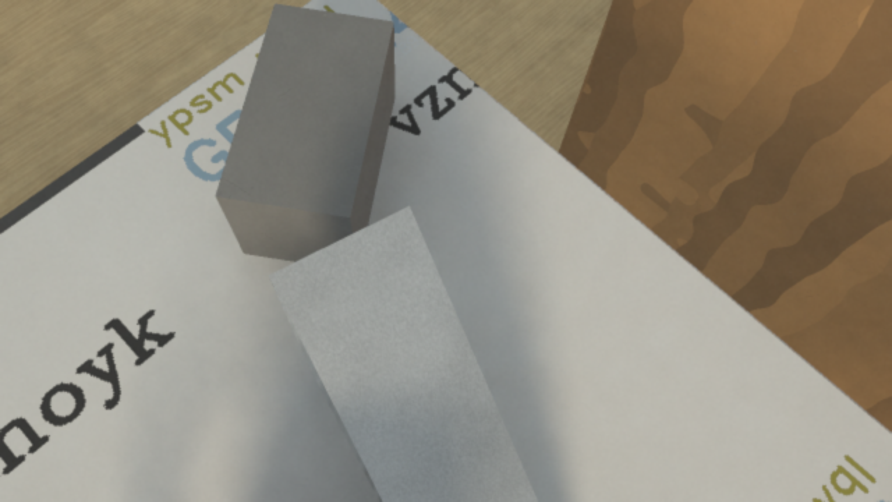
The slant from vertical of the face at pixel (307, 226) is 0 deg.
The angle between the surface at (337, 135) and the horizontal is 0 deg.
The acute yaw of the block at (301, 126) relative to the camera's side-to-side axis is 82 deg.
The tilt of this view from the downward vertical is 24 deg.
